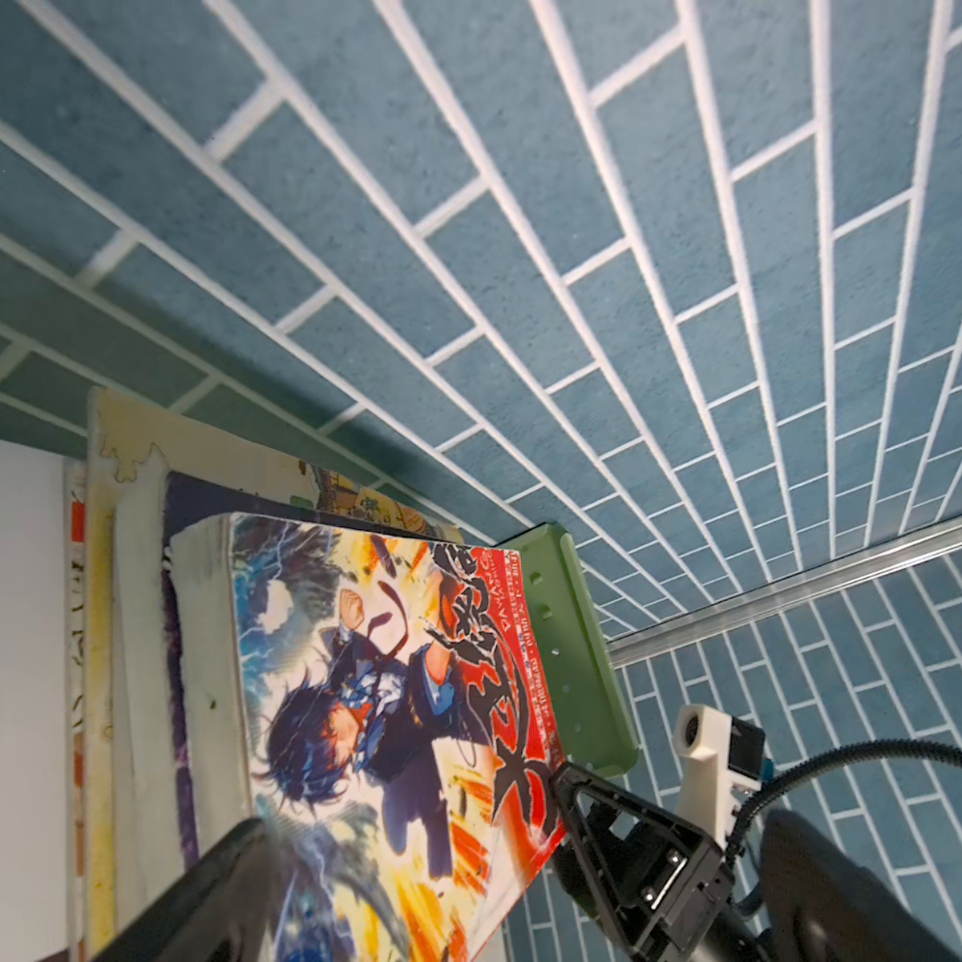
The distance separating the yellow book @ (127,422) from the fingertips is 18 cm.
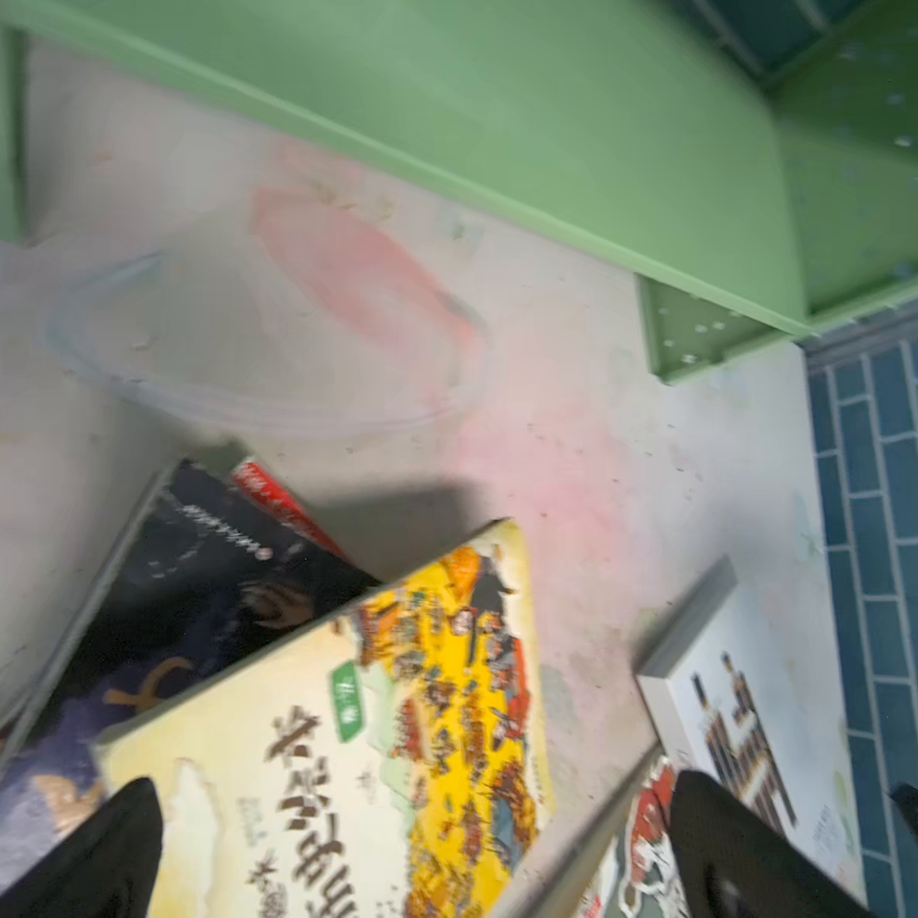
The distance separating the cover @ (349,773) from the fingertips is 14 cm.
